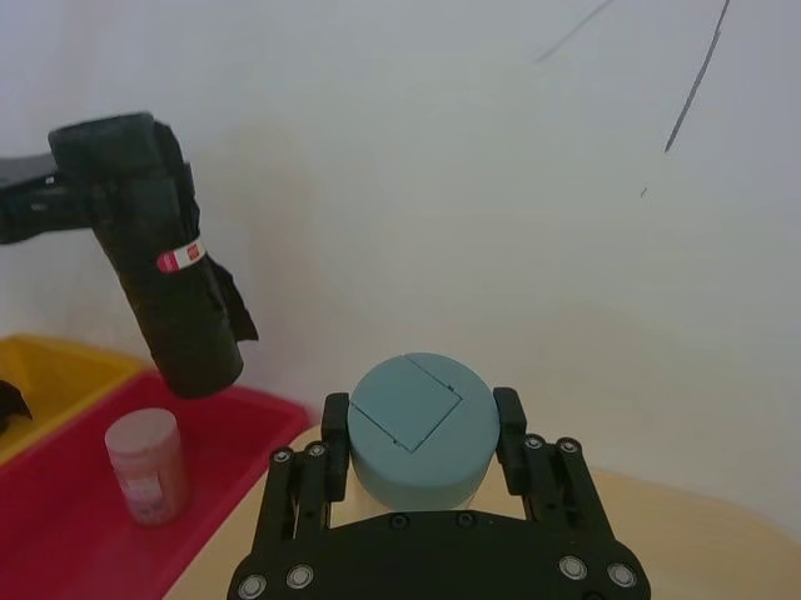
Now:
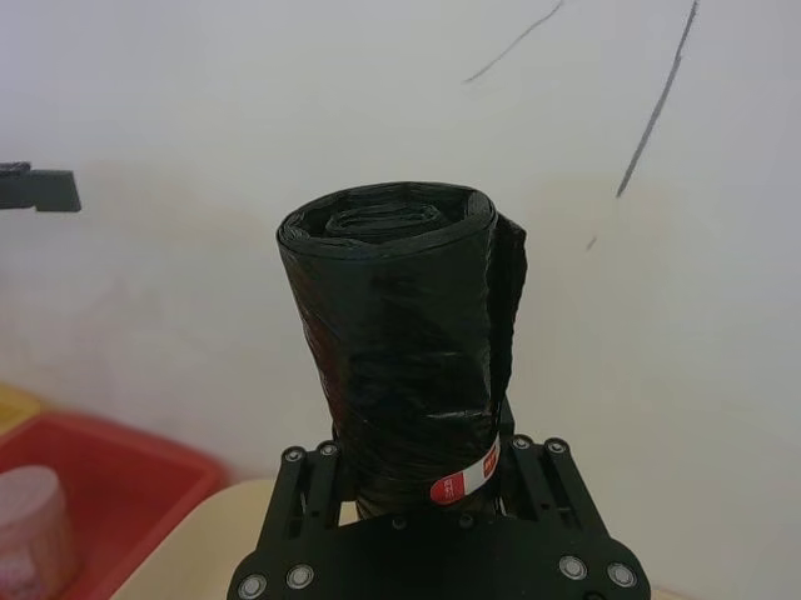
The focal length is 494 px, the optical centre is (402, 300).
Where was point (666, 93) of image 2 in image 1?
[707, 63]
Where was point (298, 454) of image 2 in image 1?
on the gripper
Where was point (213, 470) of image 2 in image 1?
[301, 413]
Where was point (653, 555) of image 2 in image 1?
[697, 468]
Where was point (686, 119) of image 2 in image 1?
[724, 84]
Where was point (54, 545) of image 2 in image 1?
[175, 473]
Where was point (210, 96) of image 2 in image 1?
[312, 83]
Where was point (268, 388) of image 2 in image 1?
[351, 338]
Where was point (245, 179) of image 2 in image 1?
[340, 152]
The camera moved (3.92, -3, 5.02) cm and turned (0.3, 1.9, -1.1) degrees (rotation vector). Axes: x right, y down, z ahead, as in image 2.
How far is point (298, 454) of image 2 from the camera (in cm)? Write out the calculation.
Match in image 1: it moves with the camera, so can't triangulate
Depth by eye ≈ 14.2 cm
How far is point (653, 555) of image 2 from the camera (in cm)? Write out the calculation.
Match in image 1: (697, 468)
Lens distortion: small
Without the rotation = (697, 468) rotated by (-0.3, -1.9, 1.1) degrees = (672, 473)
Shift in y = 473 − 555 = -82 px
Pixels from centre = 473 − 300 = 173 px
Depth = (focal length × move down − pixels from centre × move ahead) / shift = (494 × (-3) − 173 × 5.02) / (-82) = (-1482 − 868.46) / (-82) = -2350.46 / (-82) = 28.7 cm
